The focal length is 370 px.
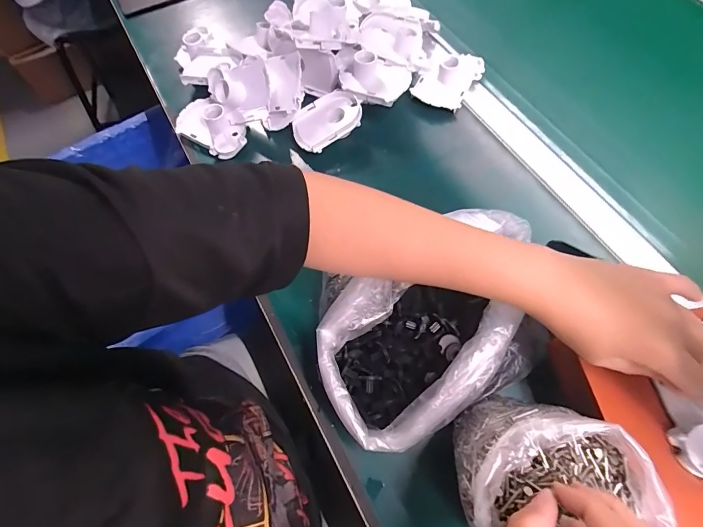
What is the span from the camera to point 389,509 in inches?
12.04

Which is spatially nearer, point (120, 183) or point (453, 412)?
point (120, 183)

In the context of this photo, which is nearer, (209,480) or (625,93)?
(209,480)

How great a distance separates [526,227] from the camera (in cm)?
32.3

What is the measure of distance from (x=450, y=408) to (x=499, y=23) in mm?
1585

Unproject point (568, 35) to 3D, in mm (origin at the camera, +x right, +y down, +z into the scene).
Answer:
(825, -867, 1416)

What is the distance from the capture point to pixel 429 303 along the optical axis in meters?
0.333

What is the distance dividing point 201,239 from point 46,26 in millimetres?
1208

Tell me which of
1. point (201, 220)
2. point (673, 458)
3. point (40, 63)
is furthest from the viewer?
point (40, 63)

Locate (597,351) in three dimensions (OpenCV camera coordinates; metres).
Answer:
(0.163, 0.059, 0.247)

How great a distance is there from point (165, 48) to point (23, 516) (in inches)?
23.36

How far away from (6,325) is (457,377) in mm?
267

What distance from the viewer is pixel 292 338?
1.206 ft

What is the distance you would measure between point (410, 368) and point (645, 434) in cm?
17.1

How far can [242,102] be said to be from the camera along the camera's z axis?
454 millimetres

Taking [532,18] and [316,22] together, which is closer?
[316,22]

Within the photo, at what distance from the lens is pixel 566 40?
4.689ft

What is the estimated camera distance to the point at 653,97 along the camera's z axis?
5.039ft

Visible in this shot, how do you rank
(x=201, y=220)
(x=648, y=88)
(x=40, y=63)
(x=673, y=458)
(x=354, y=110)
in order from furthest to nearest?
(x=648, y=88) > (x=40, y=63) > (x=354, y=110) > (x=673, y=458) > (x=201, y=220)

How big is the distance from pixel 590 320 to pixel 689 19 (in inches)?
69.99

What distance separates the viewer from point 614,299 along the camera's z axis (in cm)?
23.7

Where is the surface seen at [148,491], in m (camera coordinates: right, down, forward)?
(-0.100, 0.112, 0.184)

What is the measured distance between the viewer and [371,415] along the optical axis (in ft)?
1.036
